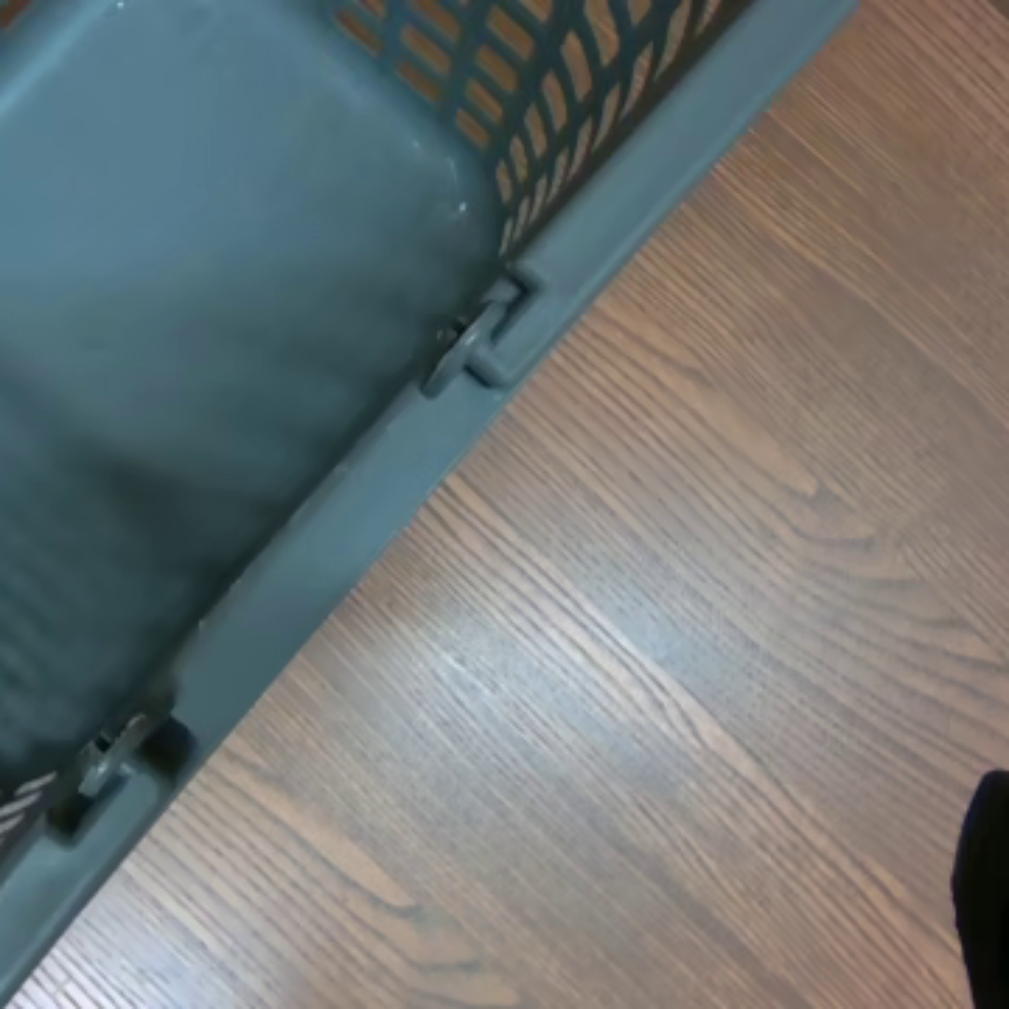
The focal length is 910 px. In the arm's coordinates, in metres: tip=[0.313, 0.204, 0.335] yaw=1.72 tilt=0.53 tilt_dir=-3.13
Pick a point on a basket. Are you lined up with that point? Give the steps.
Basket: at (49, 298)
Where the gripper would land: (353, 627)
Offset right in the picture ≈ -0.148 m
Offset up in the picture ≈ 0.155 m
Picture right, in the arm's axes = (cos(yaw), sin(yaw)) = (cos(1.72), sin(1.72)) = (-0.149, 0.989)
Picture up, in the arm's axes = (-sin(yaw), cos(yaw)) = (-0.989, -0.149)
Move = offset right × picture right + offset up × picture up = -0.148 × (-0.149, 0.989) + 0.155 × (-0.989, -0.149) = (-0.131, -0.169) m
Target = tip + move = (0.313, 0.204) + (-0.131, -0.169) = (0.182, 0.035) m
Length of the move = √((-0.131)² + (-0.169)²) = 0.214 m
Lined up (within 0.02 m)? 0.214 ≥ 0.02, so no
